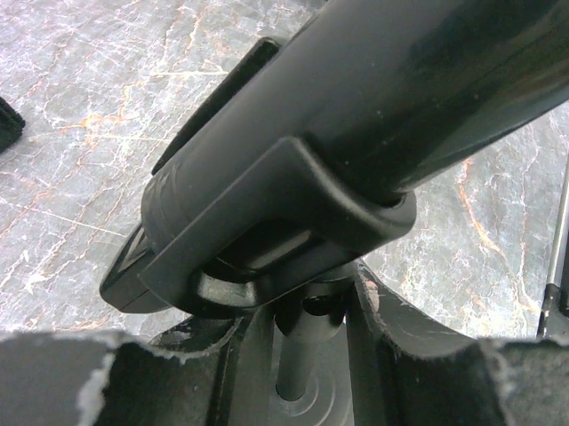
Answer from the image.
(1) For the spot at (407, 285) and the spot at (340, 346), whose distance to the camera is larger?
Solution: The spot at (407, 285)
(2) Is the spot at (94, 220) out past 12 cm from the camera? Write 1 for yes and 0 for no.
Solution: 1
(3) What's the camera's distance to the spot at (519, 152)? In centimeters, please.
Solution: 43.5 cm
